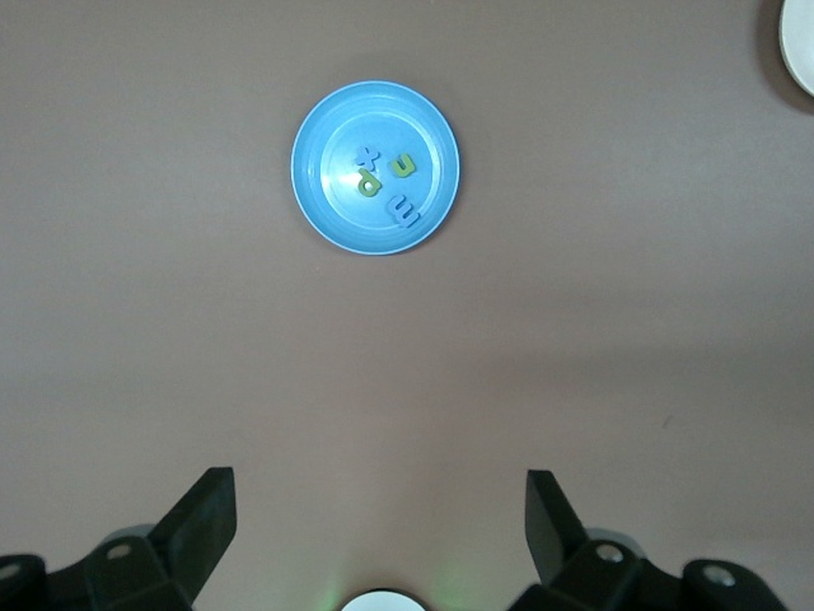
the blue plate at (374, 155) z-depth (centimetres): 59.5
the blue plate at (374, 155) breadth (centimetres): 19.8
